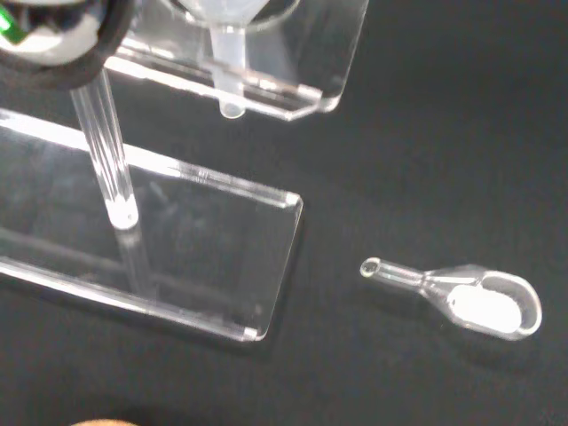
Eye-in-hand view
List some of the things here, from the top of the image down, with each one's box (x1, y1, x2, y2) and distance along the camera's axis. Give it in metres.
clear acrylic stand: [0, 72, 303, 341], 0.320 m
glass stirring rod: [360, 257, 542, 340], 0.322 m

